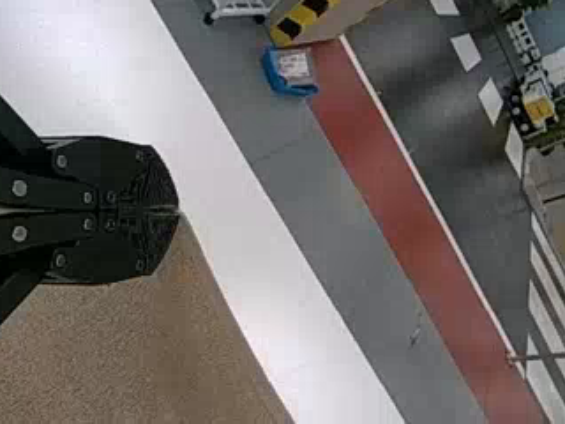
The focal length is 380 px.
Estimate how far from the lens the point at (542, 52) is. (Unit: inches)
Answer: 470.6 in
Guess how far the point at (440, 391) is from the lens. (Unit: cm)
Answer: 203.2 cm
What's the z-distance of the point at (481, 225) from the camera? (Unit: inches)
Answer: 141.2 in
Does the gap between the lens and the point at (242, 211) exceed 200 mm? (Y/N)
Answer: Y
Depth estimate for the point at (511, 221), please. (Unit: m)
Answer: 4.512 m
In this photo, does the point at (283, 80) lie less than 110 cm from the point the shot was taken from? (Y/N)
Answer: N
